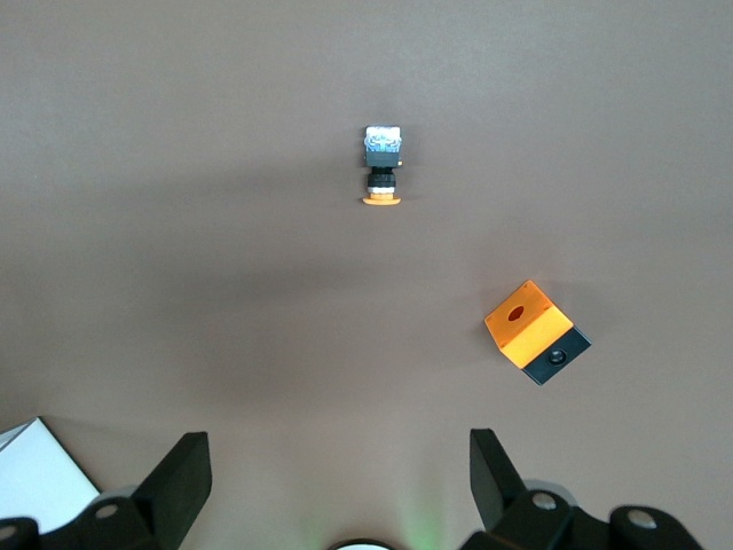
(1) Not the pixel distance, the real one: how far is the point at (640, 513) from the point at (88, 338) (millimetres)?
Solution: around 598 millimetres
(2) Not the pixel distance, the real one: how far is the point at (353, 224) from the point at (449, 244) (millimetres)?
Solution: around 109 millimetres
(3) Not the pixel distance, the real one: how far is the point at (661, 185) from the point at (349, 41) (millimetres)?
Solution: around 358 millimetres
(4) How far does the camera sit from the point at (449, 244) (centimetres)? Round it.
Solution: around 49 centimetres
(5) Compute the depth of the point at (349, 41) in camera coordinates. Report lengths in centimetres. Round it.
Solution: around 42 centimetres
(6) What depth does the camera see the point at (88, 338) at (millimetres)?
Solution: around 538 millimetres
